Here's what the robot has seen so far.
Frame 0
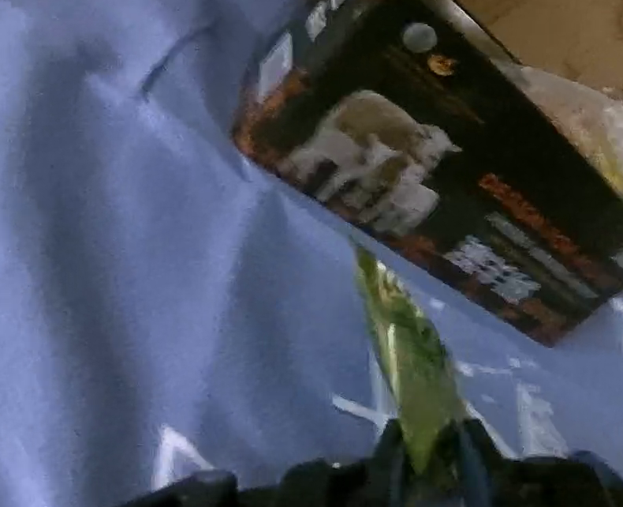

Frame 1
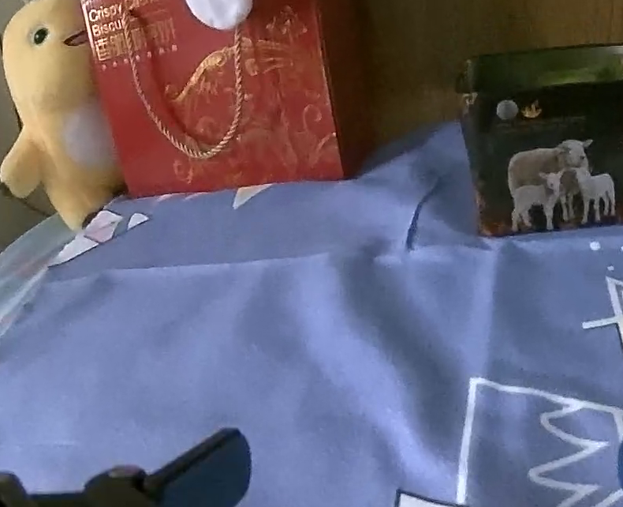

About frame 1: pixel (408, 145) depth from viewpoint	45.9 centimeters
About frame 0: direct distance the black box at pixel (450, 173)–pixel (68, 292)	14.6 centimeters
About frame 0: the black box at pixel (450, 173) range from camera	21.6 centimeters
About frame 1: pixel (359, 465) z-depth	20.3 centimeters
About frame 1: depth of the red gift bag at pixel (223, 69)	43.0 centimeters
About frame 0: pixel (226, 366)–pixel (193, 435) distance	2.3 centimeters
